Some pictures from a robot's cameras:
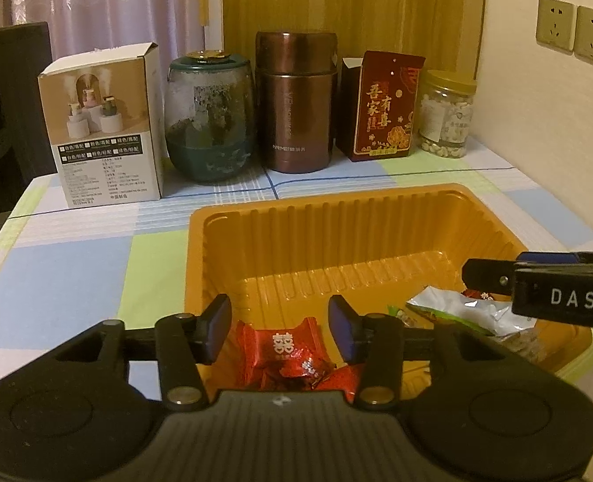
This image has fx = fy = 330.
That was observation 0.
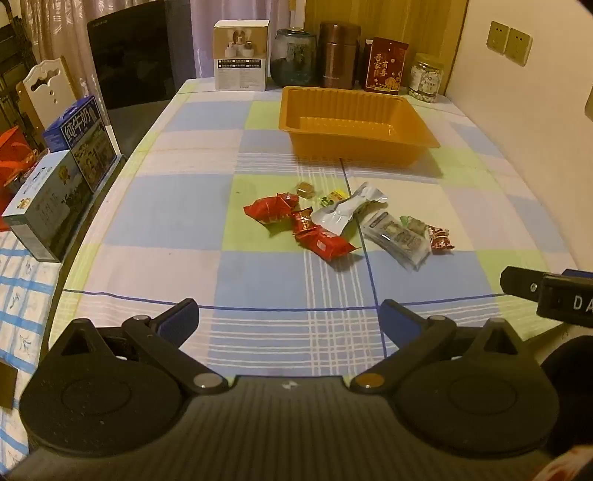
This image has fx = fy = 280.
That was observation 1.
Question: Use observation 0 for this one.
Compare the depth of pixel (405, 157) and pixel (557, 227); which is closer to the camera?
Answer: Pixel (557, 227).

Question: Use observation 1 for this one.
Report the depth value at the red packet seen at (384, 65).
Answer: 24.6 in.

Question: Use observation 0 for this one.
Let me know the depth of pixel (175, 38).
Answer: 39.3 in.

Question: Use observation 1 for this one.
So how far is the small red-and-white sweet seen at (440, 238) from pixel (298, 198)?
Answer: 8.1 in.

